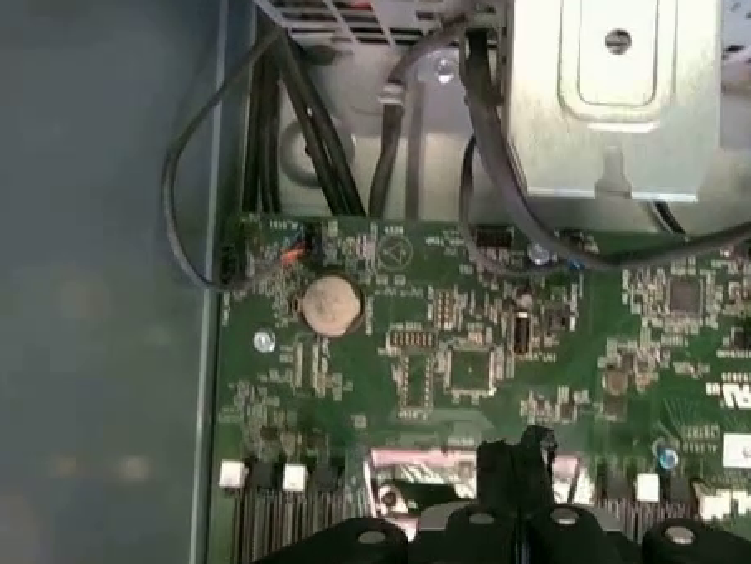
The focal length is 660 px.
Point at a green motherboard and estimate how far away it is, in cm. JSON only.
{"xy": [700, 393], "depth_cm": 23.1}
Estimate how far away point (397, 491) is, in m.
0.229
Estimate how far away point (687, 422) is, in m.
0.230
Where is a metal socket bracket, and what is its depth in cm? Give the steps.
Location: (612, 110)
Edge pixels: (514, 7), (719, 11)
Apparent span = √((719 - 514)² + (11 - 7)²) = 205 px
Physical span ≈ 4.8 cm
Depth = focal length · physical span / apparent span = 660 · 4.8 / 205 = 15.5 cm
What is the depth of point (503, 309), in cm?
23.1
